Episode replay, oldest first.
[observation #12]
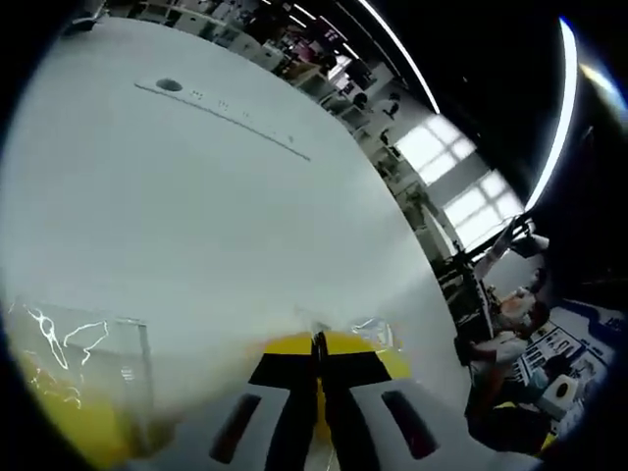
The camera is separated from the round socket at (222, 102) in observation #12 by 23.0 centimeters.
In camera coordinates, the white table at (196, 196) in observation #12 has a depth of 13.1 centimeters.
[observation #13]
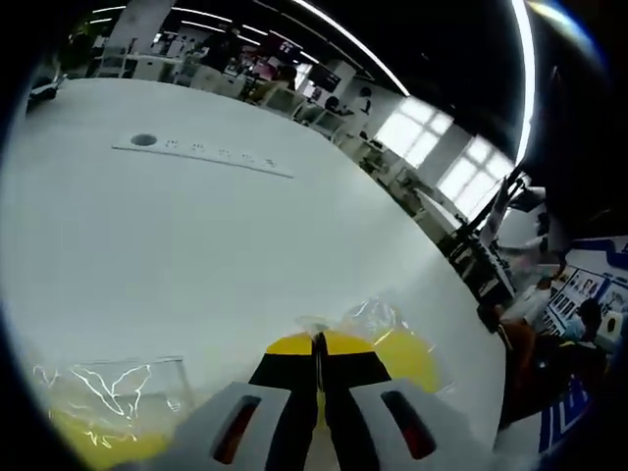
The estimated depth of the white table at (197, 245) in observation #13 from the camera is 14.3 centimeters.
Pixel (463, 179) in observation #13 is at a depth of 357.7 centimeters.
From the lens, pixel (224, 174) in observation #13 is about 23.4 centimeters away.
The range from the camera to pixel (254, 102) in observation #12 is 31.0 centimeters.
